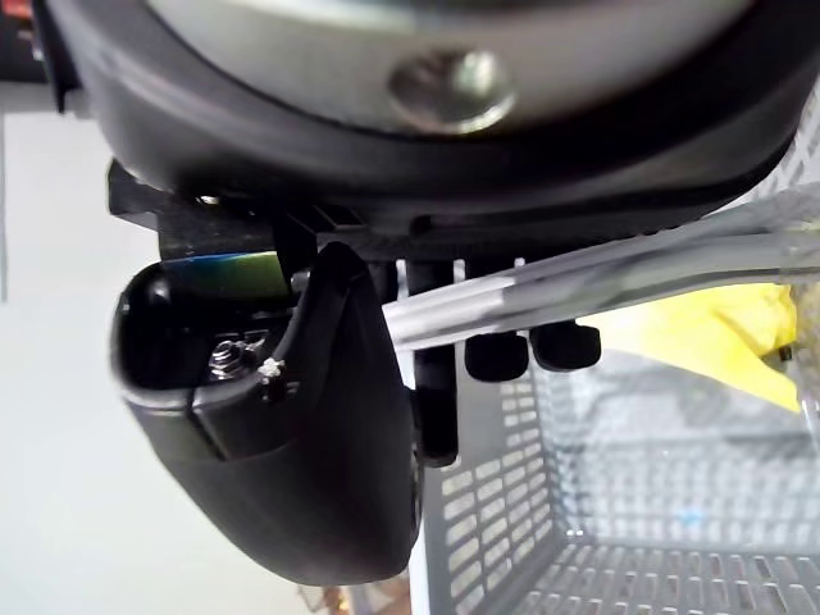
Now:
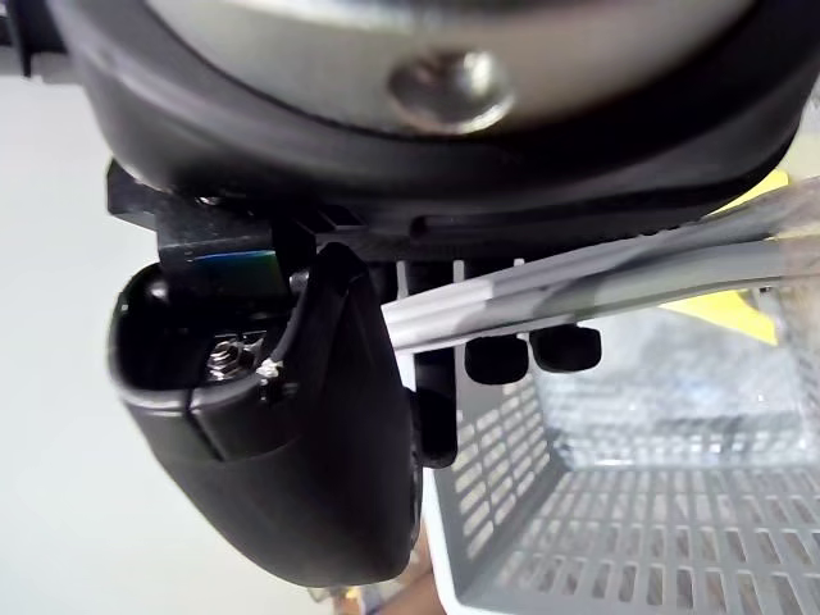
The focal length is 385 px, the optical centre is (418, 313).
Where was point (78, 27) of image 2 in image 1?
on the gripper
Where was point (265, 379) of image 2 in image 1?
on the gripper
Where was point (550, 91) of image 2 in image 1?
on the gripper
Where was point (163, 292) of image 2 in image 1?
on the gripper
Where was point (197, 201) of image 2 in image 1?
on the gripper
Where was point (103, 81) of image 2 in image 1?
on the gripper
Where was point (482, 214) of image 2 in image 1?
on the gripper
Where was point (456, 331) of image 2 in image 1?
moved
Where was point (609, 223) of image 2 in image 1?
on the gripper
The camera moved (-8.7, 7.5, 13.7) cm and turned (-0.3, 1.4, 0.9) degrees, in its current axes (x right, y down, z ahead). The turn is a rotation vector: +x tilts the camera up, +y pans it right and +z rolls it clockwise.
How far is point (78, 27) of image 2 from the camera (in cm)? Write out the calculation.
In image 1: it moves with the camera, so can't triangulate
Estimated depth ≈ 4.1 cm
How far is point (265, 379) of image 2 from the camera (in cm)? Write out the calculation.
In image 1: it moves with the camera, so can't triangulate
Estimated depth ≈ 4.9 cm
